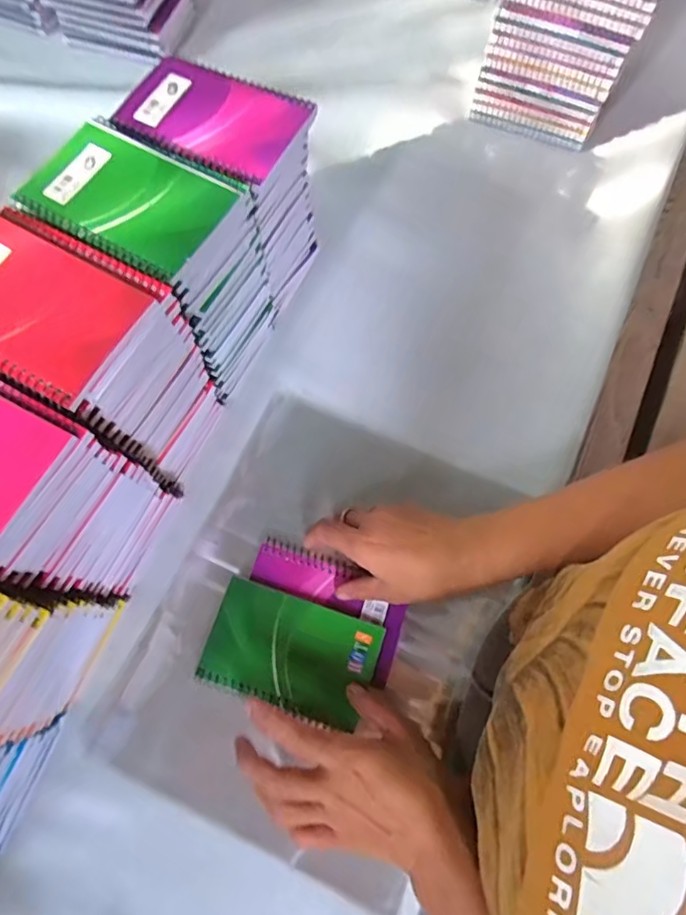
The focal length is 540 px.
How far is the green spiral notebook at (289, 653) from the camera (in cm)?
42.0
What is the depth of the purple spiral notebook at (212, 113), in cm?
39.5
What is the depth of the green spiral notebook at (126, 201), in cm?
35.4
